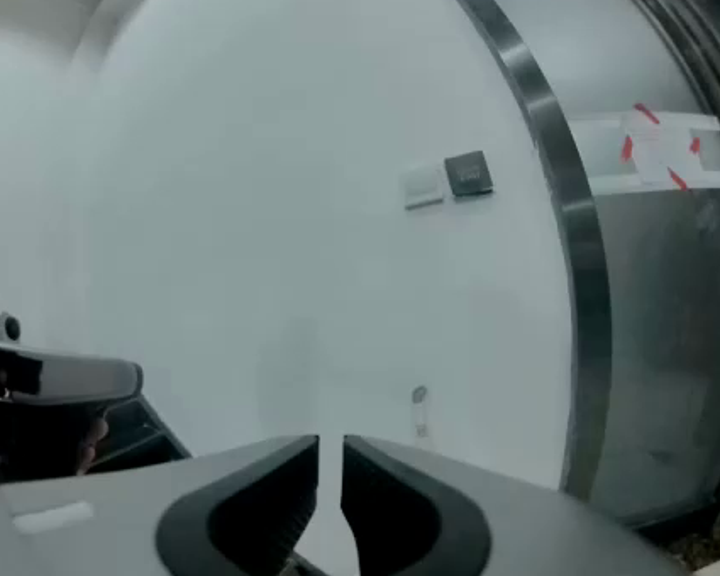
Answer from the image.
**Question:** Are the camera and the spot at pixel column 568, row 309 separated by more than 190 millimeters? Reply YES or NO.
**Answer:** YES

**Question:** Tell me if the spot at pixel column 458, row 409 is beyond 300 millimeters from the camera. Reply YES or NO.
**Answer:** YES

**Question:** which is deeper the spot at pixel column 222, row 360 or the spot at pixel column 155, row 343
**Answer:** the spot at pixel column 155, row 343

**Question:** Measure the spot at pixel column 383, row 207 to the spot at pixel column 155, row 343, straight line. No need to be exact.
**Answer:** 1095 millimeters

